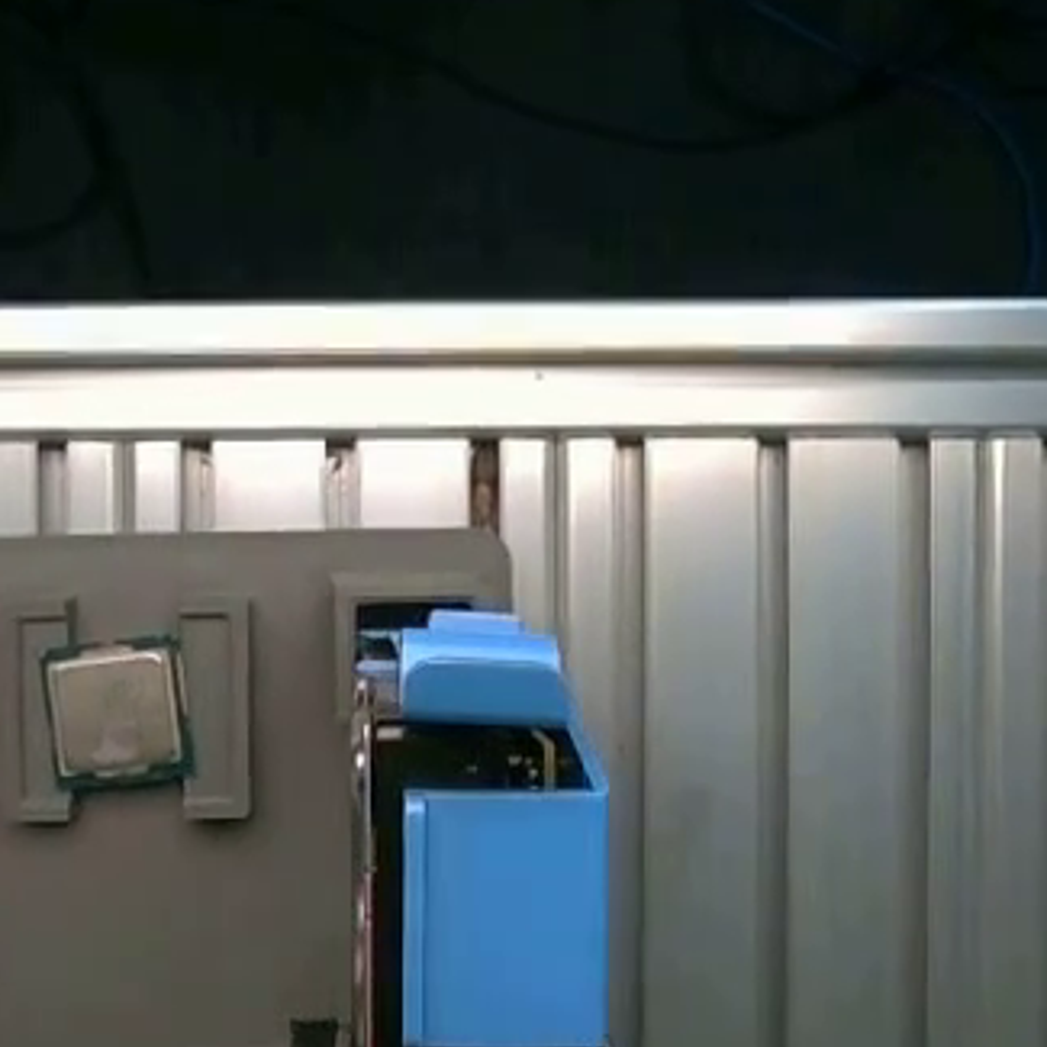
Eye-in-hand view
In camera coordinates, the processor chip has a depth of 33.2 cm.
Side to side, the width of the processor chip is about 3.5 cm.
